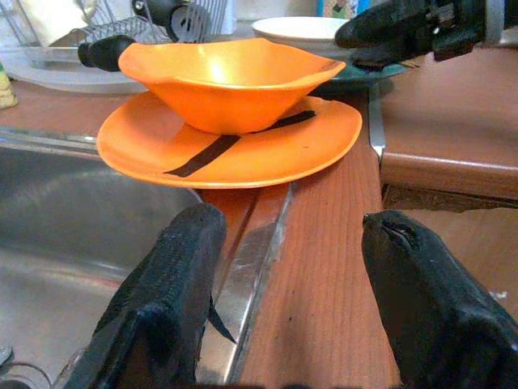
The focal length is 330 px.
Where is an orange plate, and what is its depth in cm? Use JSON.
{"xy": [144, 141], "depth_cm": 26.6}
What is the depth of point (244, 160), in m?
0.257
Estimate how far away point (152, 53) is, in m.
0.295
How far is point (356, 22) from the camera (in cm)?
26.1
